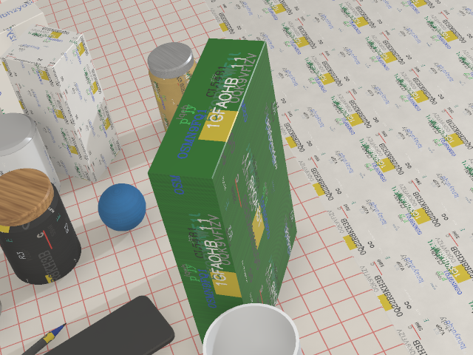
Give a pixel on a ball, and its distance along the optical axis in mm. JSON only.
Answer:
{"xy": [122, 207], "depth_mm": 1049}

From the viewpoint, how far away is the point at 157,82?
111.4 cm

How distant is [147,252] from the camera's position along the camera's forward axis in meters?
1.060

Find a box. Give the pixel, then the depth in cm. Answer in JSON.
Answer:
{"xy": [226, 183], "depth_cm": 77.2}

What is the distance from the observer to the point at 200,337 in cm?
92.4

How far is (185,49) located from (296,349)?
453 mm

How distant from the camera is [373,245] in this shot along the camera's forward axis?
208.0 centimetres

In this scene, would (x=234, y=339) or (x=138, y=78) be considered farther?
(x=138, y=78)

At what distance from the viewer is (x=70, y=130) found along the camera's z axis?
1093mm

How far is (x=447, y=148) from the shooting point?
2.257 metres

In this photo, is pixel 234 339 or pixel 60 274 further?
pixel 60 274

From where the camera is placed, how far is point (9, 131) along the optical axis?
3.537ft

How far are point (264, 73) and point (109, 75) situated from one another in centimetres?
49.6

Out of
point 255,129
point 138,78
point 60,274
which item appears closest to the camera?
point 255,129

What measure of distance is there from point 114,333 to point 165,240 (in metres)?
0.139

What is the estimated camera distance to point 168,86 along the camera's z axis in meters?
1.111

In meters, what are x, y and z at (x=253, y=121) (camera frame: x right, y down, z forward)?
(0.015, -0.051, 0.833)

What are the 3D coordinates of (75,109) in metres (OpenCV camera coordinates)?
(-0.191, -0.080, 1.079)

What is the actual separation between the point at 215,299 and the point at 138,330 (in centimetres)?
14.8
